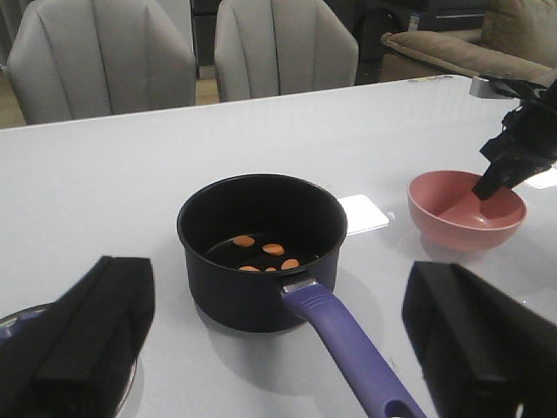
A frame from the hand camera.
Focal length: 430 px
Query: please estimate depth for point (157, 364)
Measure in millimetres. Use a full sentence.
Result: The distance between the lens and point (157, 364) is 384 millimetres.
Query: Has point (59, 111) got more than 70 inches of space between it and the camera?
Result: No.
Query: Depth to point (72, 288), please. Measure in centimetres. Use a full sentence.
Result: The z-distance from the camera to point (72, 288) is 8.8 centimetres.
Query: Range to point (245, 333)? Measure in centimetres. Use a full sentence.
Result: Along the camera's viewing axis, point (245, 333) is 41.3 centimetres out.
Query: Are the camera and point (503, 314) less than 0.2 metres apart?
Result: Yes.
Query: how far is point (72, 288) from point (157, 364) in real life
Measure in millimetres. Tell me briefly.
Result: Straight-line distance, point (157, 364) to point (72, 288): 333 millimetres.
